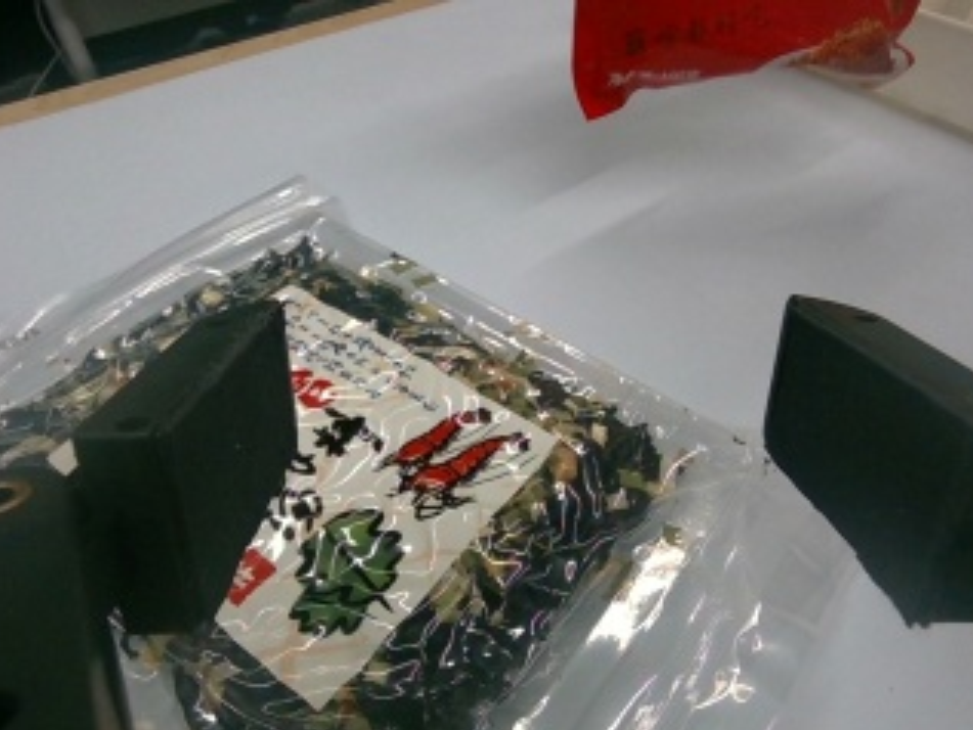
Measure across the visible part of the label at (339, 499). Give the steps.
True size ≈ 10.1 cm
Edge pixels: (250, 650), (422, 360)
Size in the image = √((422 - 250)² + (650 - 360)²) = 337 px
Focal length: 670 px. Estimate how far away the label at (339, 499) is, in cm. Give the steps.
Distance from the camera = focal length · true size / size in the image = 670 · 10.1 / 337 = 20.1 cm
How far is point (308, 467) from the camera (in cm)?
19.1
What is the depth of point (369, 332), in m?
0.233
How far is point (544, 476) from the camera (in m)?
0.194
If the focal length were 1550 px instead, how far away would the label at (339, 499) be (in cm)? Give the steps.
Distance from the camera = focal length · true size / size in the image = 1550 · 10.1 / 337 = 46.5 cm
